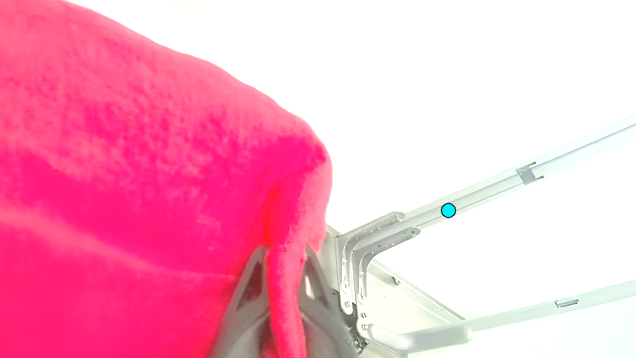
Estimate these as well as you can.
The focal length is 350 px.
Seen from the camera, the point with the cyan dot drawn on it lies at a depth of 30.6 inches.
